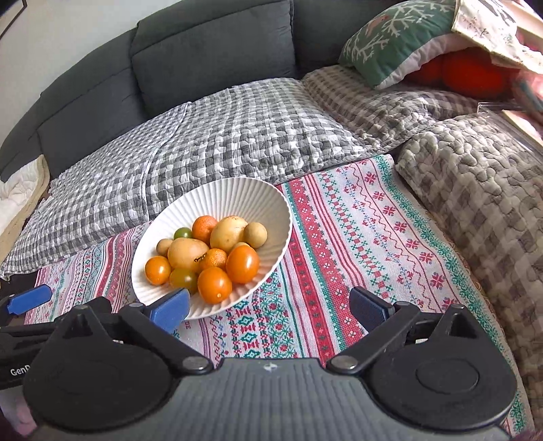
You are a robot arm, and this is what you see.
The camera is separated from the surface at (179, 193) by 38.3 cm.
The camera depth at the surface at (137, 362) is 5.1 cm.
From where the picture was taken, the surface at (185, 396) is about 4.4 cm away.
